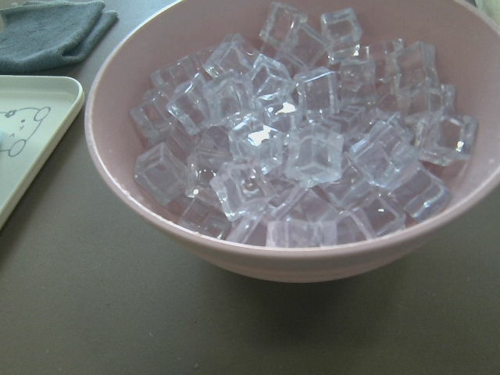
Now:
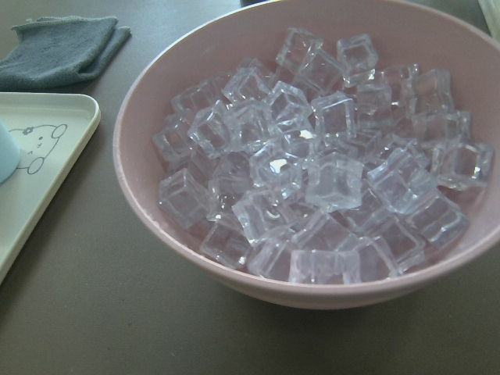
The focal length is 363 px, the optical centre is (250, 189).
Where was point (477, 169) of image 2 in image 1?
[461, 143]
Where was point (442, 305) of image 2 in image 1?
[426, 284]
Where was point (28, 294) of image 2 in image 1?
[5, 275]
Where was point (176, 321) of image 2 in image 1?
[155, 301]
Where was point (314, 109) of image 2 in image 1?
[296, 84]
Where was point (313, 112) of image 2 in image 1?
[296, 87]
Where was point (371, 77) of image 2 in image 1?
[356, 54]
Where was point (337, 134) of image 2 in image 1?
[320, 111]
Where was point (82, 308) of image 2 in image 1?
[60, 289]
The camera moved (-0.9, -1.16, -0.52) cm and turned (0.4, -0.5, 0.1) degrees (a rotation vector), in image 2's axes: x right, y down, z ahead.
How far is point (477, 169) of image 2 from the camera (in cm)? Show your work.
Same point in image 1: (461, 143)
Lens distortion: small
With the camera's turn undone = (461, 143) rotated by (-0.4, 0.5, -0.1) degrees = (465, 145)
Disparity in y = 145 − 169 = -24 px
Pixels from centre = 145 − 189 = -44 px
Depth = (focal length × move down − pixels from centre × move ahead) / disparity = (363 × (-1.16) − (-44) × (-0.52)) / (-24) = (-421.08 − 22.88) / (-24) = -443.96 / (-24) = 18.5 cm
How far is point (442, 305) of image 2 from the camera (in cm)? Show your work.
Same point in image 1: (426, 284)
Lens distortion: small
With the camera's turn undone = (426, 284) rotated by (-0.4, 0.5, -0.1) degrees = (430, 287)
Disparity in y = 287 − 305 = -18 px
Pixels from centre = 287 − 189 = 98 px
Depth = (focal length × move down − pixels from centre × move ahead) / disparity = (363 × (-1.16) − 98 × (-0.52)) / (-18) = (-421.08 − (-50.96)) / (-18) = -370.12 / (-18) = 20.6 cm
